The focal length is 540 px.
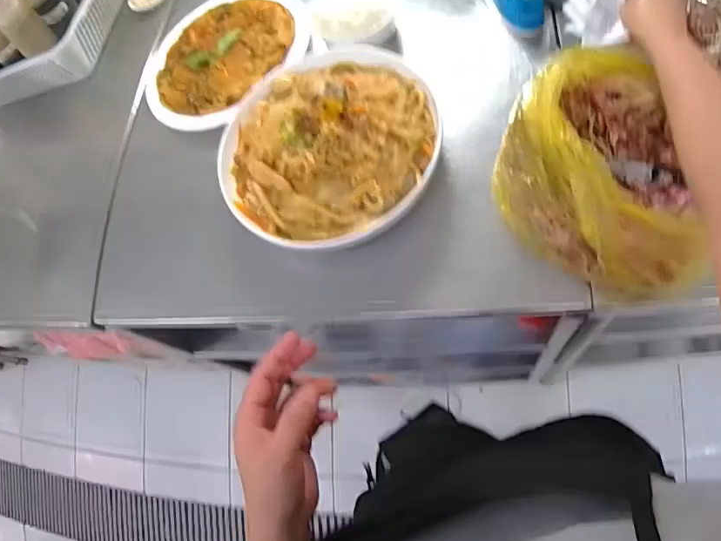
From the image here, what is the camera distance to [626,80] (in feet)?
1.354

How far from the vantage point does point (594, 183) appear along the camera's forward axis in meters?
0.385

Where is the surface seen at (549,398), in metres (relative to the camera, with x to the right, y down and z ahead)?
(0.468, 0.327, 1.267)

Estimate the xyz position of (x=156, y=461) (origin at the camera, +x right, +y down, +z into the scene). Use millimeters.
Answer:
(-636, 554, 1460)

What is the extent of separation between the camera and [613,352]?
1056mm

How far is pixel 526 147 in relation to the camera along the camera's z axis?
43.1 cm

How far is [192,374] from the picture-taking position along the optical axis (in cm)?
157.1

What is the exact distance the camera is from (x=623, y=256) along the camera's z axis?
15.83 inches

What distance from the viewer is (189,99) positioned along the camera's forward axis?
624 mm

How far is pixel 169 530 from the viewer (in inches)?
55.66

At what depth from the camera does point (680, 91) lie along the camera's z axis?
1.057ft

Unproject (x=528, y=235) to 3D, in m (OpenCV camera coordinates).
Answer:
(0.150, -0.031, 0.462)
